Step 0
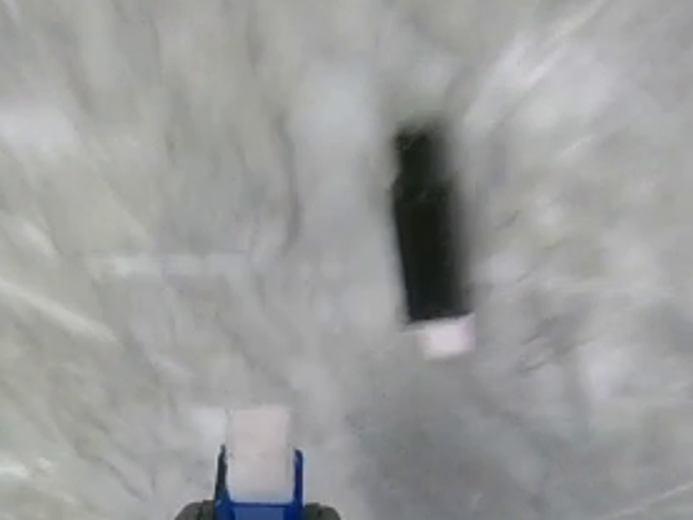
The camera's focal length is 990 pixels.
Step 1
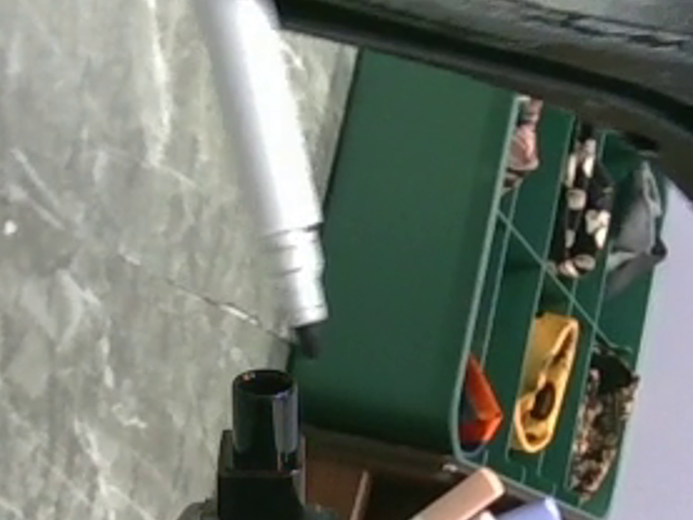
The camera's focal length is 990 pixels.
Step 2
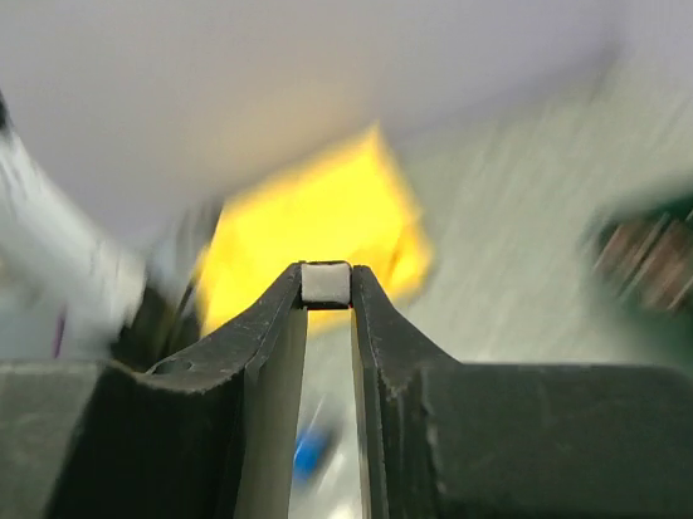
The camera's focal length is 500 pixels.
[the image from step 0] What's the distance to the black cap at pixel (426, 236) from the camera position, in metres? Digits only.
0.175
